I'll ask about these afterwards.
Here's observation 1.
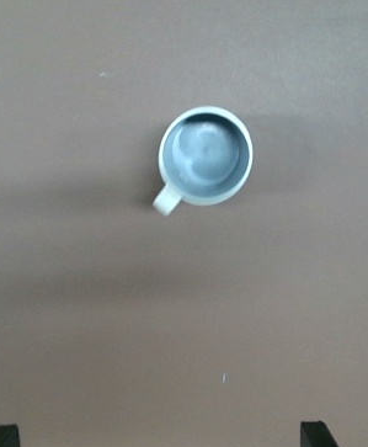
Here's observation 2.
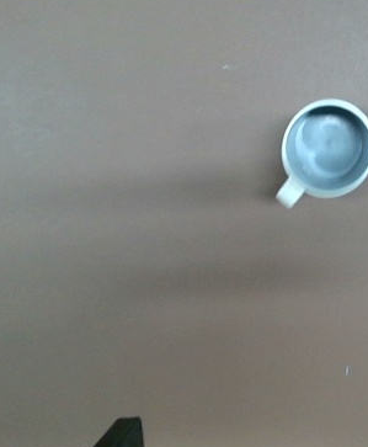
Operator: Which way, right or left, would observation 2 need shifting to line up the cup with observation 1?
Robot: left
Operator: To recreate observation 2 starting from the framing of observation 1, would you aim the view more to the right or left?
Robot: left
